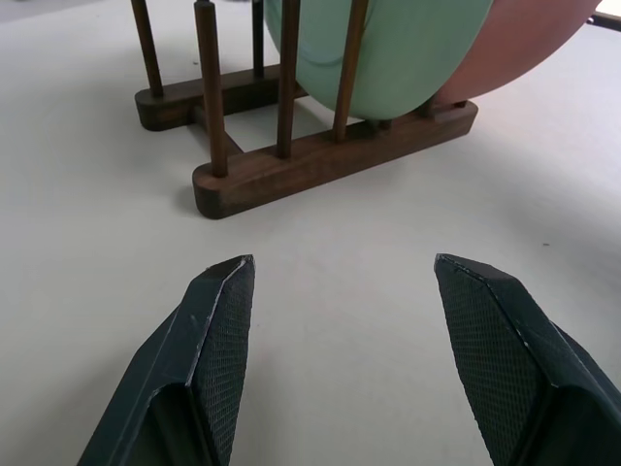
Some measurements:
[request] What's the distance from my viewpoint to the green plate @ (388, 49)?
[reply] 18.4 centimeters
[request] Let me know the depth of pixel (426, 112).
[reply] 25.9 centimeters
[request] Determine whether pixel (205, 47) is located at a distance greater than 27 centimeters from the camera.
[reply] no
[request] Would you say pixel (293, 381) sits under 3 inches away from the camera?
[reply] no
